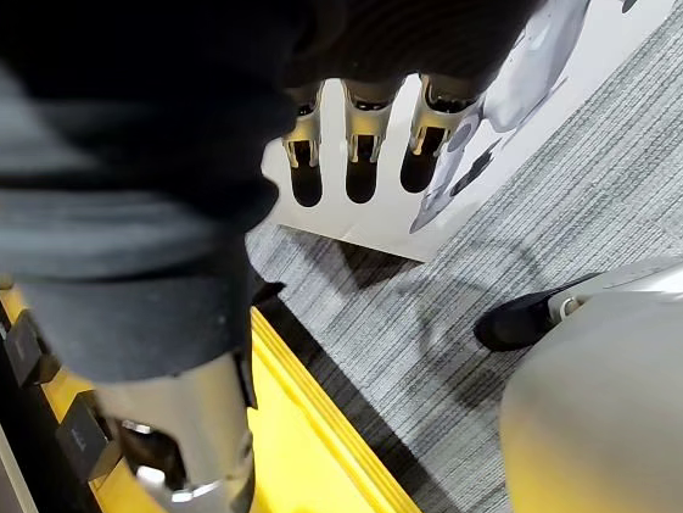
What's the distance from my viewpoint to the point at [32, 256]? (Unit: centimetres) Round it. 5 centimetres.
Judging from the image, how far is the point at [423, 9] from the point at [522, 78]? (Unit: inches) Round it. 13 inches.
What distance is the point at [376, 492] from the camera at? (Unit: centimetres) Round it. 44 centimetres.
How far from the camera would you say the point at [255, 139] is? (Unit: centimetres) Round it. 5 centimetres.
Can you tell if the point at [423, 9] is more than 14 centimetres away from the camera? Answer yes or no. No.
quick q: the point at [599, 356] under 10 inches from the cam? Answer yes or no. Yes.
